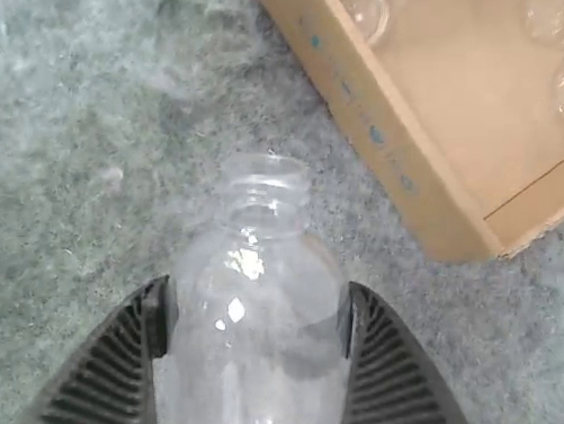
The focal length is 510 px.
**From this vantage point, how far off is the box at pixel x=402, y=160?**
20.2 centimeters

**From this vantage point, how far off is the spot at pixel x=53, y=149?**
21.9 centimeters

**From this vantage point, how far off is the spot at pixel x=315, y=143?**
24.0 centimeters

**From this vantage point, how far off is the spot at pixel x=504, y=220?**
22.0 centimeters

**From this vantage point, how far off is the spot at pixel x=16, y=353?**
20.6 centimeters

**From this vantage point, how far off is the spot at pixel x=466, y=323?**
24.1 centimeters

